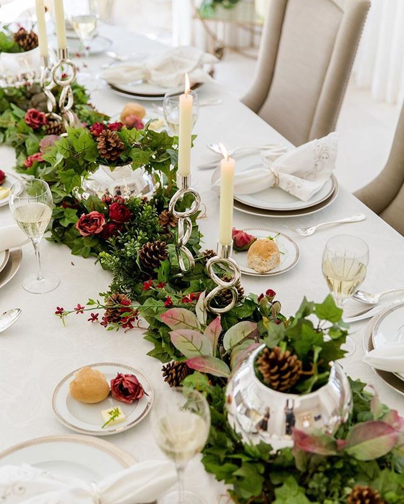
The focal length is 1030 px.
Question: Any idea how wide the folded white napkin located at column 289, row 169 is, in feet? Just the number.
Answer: 0.4

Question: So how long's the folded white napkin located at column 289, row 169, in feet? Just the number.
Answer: 0.9

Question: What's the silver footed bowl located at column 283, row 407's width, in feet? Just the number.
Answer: 0.6

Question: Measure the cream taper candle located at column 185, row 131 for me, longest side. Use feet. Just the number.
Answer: 0.6

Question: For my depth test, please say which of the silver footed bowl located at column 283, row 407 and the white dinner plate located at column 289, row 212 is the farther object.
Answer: white dinner plate

